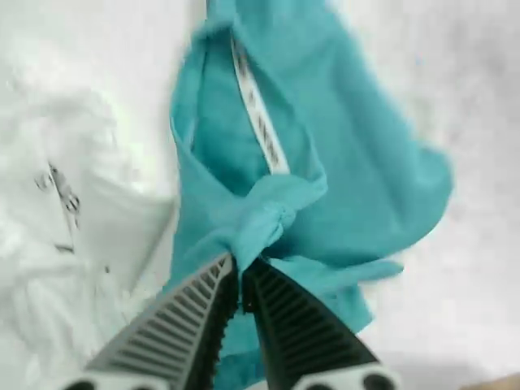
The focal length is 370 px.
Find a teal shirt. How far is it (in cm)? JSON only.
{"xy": [366, 190], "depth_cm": 19.3}
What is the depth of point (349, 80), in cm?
19.1
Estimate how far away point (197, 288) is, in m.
0.109
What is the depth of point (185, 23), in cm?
21.9
